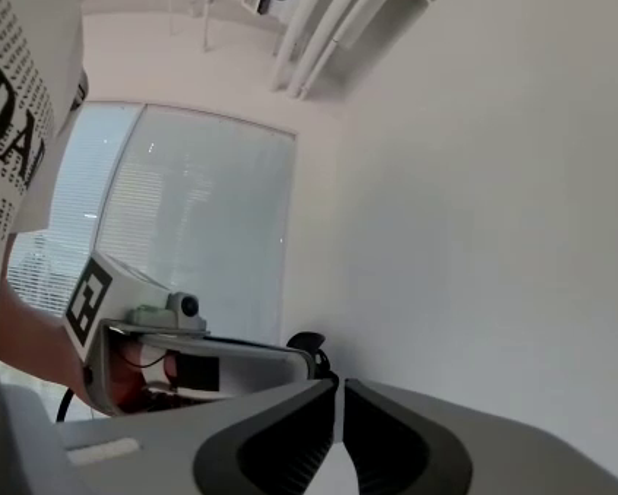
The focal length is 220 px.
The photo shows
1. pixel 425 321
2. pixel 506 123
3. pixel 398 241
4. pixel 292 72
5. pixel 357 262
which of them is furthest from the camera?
pixel 292 72

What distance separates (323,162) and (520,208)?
134.7 centimetres

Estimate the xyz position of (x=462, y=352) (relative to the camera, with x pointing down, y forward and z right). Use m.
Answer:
(0.293, 0.488, 0.430)

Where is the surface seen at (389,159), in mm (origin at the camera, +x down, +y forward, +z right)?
(-413, 952, 362)

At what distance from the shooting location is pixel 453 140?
0.604m

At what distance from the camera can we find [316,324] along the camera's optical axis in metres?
1.327

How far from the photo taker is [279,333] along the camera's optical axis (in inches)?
48.86

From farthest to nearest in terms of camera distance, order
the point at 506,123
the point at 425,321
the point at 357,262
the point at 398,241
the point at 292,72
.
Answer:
the point at 292,72 > the point at 357,262 > the point at 398,241 > the point at 425,321 > the point at 506,123

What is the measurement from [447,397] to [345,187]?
1228 millimetres

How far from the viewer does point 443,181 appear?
642mm

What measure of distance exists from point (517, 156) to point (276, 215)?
121.0cm

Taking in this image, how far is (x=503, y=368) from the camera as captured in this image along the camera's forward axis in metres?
0.363

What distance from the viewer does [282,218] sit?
4.539ft

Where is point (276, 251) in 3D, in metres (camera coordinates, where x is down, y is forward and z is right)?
(0.025, 1.331, -0.194)

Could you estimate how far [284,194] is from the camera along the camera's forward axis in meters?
1.416

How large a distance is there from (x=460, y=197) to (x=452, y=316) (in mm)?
361

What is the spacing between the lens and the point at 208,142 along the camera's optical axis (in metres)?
1.299

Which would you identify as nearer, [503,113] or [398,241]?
[503,113]

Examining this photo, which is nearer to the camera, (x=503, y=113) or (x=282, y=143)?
(x=503, y=113)

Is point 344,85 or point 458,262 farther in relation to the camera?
point 344,85

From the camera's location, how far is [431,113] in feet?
2.308

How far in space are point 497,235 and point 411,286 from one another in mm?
352

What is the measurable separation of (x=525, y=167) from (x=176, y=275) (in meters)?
1.475
